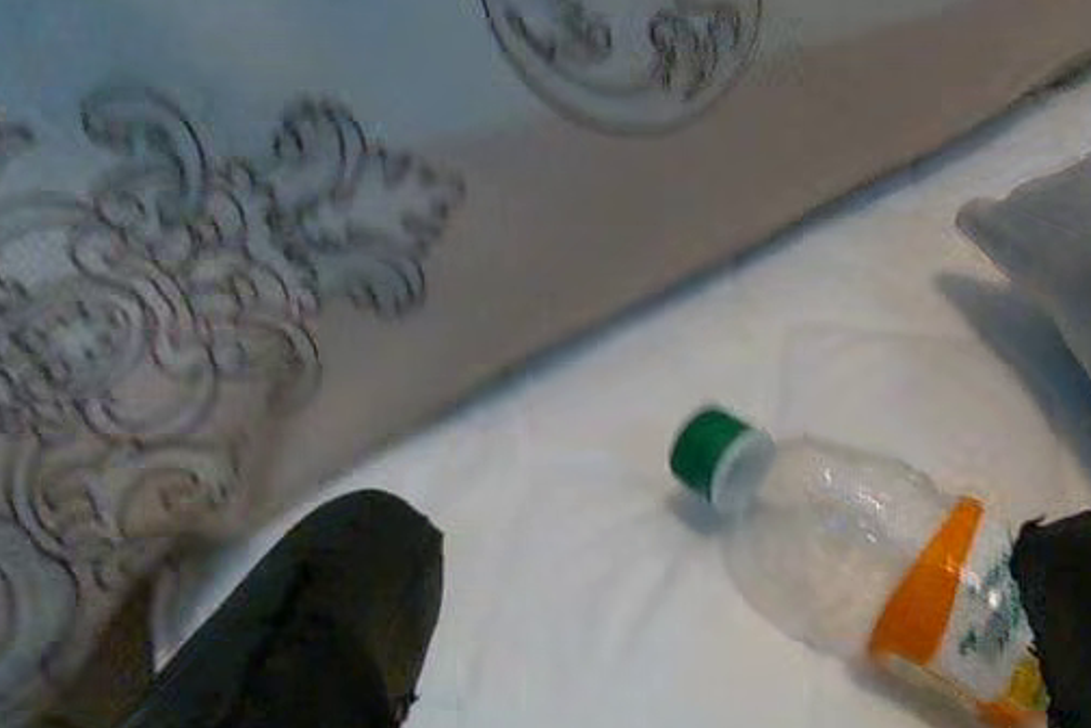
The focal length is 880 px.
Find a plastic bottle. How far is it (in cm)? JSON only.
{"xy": [860, 544], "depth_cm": 28.0}
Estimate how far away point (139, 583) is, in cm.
28.2
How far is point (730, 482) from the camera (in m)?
0.293
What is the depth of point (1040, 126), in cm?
52.6
